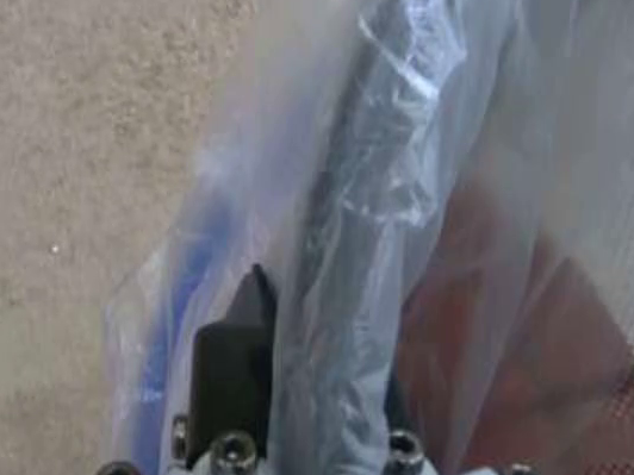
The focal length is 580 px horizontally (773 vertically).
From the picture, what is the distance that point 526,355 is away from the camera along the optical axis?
23.1 centimetres

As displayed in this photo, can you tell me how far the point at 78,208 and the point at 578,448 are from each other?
1.046 feet

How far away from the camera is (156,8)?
1.512 ft

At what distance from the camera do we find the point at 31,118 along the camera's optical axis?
1.297ft

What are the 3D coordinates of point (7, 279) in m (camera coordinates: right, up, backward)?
(-0.204, -0.019, -0.359)

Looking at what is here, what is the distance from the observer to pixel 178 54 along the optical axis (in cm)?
45.8

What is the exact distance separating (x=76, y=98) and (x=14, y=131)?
1.92 inches

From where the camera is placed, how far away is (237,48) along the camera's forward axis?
48.2 cm

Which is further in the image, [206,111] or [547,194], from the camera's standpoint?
[206,111]

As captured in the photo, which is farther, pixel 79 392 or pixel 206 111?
pixel 206 111

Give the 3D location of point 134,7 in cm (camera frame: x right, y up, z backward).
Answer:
(-14.4, 13.5, -45.3)

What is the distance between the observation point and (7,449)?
33.2cm

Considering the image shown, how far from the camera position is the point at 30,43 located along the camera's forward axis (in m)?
0.410

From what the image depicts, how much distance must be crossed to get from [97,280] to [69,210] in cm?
4.3

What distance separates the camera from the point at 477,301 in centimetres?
20.0

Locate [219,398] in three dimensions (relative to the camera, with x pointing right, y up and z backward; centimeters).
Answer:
(-1.8, -2.3, -10.6)

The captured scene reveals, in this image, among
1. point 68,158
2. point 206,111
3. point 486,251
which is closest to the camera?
point 486,251

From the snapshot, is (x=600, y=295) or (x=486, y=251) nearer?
(x=486, y=251)

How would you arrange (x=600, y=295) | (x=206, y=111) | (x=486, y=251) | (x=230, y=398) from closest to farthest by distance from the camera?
(x=230, y=398), (x=486, y=251), (x=600, y=295), (x=206, y=111)

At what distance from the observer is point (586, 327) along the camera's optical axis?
226 mm

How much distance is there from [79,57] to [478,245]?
0.340 metres

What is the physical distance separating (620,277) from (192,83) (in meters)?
0.328

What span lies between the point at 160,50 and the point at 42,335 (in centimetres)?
19.1
